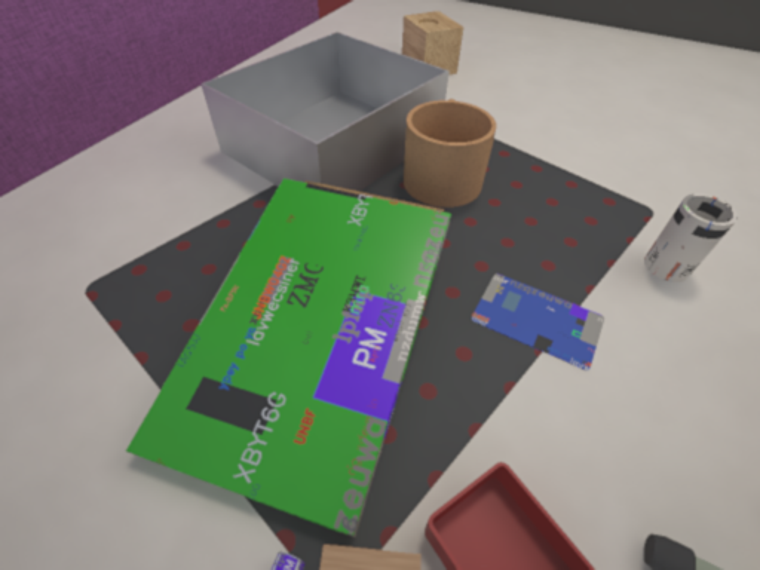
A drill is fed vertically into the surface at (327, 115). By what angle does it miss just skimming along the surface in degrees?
90
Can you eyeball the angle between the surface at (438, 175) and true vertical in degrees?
1
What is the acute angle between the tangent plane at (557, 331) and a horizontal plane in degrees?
0
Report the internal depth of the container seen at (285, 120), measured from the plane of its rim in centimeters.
7
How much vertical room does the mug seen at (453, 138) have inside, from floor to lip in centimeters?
6
